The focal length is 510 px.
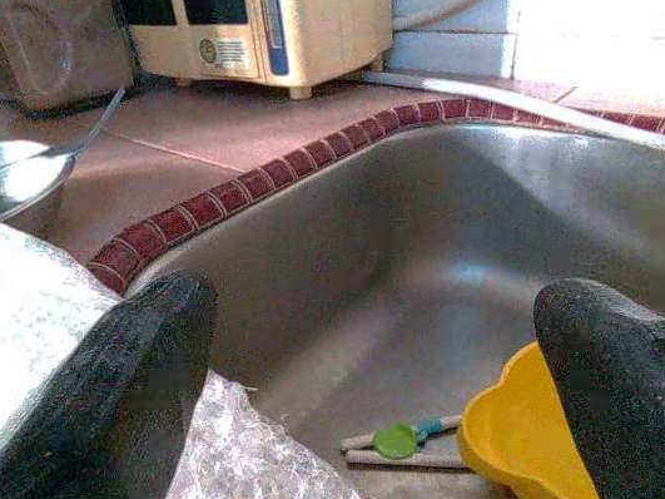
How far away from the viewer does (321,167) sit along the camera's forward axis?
0.334 m

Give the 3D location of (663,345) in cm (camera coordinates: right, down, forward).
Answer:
(4.7, 1.4, 7.0)

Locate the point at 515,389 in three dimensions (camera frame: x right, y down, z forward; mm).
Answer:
(100, 76, 270)

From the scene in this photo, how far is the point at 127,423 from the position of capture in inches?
2.44

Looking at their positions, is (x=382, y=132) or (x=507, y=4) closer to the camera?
(x=382, y=132)

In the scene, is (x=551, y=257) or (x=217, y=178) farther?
(x=551, y=257)

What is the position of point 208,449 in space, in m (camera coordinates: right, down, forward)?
(-0.026, 0.042, 0.103)

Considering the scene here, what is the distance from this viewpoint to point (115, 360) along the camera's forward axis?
6.6cm

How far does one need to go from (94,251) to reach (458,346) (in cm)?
26.5

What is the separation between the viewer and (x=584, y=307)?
0.086m

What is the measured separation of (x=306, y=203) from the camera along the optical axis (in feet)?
1.071

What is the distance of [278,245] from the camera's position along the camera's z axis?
31.5 centimetres

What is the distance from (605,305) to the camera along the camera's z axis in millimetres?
84

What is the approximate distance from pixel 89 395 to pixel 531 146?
1.208 feet

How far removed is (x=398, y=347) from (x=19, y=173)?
0.276m

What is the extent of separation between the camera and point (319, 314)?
364mm

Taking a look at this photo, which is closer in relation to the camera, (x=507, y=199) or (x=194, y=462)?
(x=194, y=462)

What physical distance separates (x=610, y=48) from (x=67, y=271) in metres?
0.418

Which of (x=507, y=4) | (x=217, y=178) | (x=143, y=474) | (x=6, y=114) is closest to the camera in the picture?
(x=143, y=474)

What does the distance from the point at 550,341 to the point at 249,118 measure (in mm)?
345

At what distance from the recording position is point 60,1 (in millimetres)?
421

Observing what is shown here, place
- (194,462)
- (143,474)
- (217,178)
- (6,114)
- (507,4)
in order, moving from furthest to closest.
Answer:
1. (6,114)
2. (507,4)
3. (217,178)
4. (194,462)
5. (143,474)

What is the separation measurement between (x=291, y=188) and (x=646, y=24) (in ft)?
0.973
